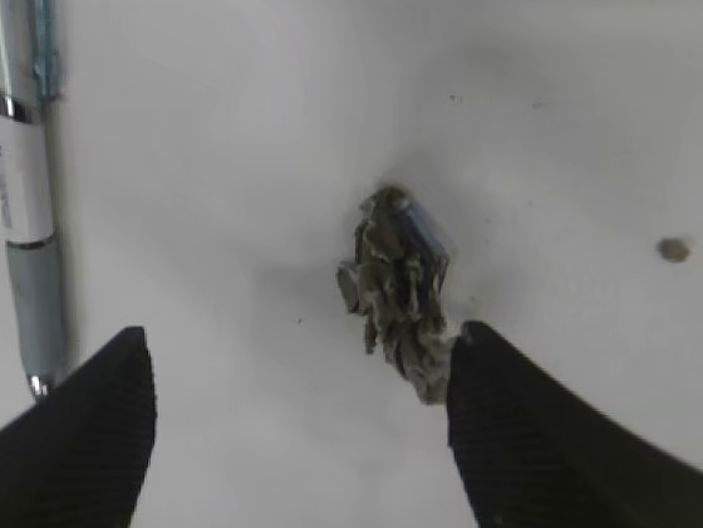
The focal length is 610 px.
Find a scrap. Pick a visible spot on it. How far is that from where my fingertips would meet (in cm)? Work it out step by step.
Where the fingertips would meet: pixel (297, 342), depth ≈ 12.1 cm
Scrap: pixel (399, 287), depth ≈ 14.3 cm
Ahead = object depth - fingertip depth = 14.3 - 12.1 = 2.2 cm
Right of the fingertips ≈ 2.3 cm
Down from the fingertips ≈ -0.8 cm
Straight-line distance = sqrt(ahead^2 + right^2 + down^2) = sqrt(2.2^2 + 2.3^2 + (-0.8)^2) = 3.3 cm
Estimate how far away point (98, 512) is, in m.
0.09
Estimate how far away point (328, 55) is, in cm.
14.1
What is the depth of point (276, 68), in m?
0.14
